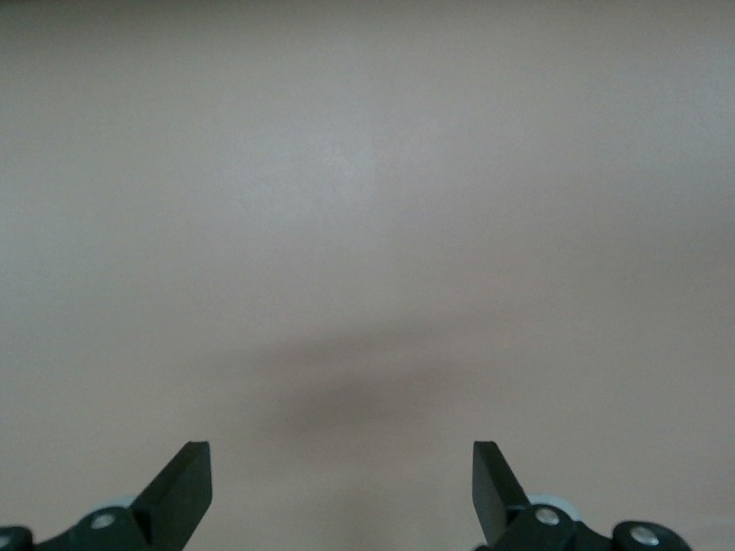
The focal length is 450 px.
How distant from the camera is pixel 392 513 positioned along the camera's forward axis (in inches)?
25.43

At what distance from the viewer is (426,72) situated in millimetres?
569

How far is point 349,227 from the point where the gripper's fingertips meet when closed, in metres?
0.448

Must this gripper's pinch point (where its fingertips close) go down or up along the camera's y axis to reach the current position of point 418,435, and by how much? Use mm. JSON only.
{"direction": "down", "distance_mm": 158}

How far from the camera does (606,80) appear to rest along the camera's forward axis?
0.576 metres

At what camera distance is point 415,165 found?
0.583 meters

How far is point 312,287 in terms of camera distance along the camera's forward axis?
0.599 meters

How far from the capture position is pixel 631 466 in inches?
25.45

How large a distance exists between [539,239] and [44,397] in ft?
2.313

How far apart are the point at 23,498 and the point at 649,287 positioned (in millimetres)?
916

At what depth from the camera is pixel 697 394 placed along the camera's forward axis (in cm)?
63.2

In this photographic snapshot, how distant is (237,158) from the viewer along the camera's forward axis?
1.880ft

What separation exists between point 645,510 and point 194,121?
0.841m

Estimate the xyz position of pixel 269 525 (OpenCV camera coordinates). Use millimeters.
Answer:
(-145, 350, 631)

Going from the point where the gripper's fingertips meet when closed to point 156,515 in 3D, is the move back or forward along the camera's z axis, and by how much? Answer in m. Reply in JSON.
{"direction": "back", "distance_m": 0.044}

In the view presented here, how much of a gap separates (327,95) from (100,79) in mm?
287

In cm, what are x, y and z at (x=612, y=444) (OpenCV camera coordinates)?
(35.2, 24.0, 64.3)

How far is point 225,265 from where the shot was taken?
591mm

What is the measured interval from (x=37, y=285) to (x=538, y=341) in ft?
2.222

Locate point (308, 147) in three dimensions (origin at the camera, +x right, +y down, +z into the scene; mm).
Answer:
(-81, -172, 575)

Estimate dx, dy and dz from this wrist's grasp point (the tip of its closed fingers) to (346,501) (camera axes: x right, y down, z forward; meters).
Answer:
(-0.026, 0.258, 0.477)

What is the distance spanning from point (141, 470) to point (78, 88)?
0.515 m
